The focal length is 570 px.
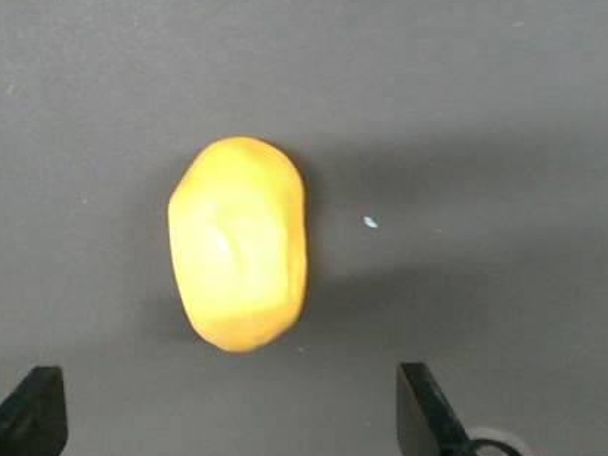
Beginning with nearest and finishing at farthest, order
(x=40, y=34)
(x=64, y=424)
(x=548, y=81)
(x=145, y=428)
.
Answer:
(x=64, y=424), (x=40, y=34), (x=548, y=81), (x=145, y=428)

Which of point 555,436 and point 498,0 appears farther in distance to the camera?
point 555,436

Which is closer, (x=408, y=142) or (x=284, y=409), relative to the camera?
(x=408, y=142)

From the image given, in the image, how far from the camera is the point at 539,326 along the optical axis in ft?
0.994

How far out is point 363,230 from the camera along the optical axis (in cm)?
28.4

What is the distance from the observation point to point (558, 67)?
0.887 feet

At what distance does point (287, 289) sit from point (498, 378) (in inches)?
5.42

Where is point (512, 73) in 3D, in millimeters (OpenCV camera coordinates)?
(98, -73, 270)

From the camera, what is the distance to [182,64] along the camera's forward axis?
0.259 metres

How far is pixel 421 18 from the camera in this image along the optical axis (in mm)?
261

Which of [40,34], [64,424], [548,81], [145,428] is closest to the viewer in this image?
[64,424]

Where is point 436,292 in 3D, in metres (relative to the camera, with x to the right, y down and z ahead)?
(0.066, 0.032, 0.295)

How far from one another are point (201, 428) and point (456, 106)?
20.9 centimetres

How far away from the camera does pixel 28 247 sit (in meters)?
0.275

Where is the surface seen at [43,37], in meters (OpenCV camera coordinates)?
(-0.121, -0.088, 0.251)

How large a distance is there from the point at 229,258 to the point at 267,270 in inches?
0.65

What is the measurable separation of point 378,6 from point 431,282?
5.37 inches

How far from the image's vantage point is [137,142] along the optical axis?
266 mm

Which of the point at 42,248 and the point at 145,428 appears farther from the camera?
the point at 145,428

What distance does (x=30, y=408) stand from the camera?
0.426 feet

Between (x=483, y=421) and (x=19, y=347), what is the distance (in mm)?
244

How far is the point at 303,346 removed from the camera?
0.298 metres

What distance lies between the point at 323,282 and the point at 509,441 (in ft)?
0.442
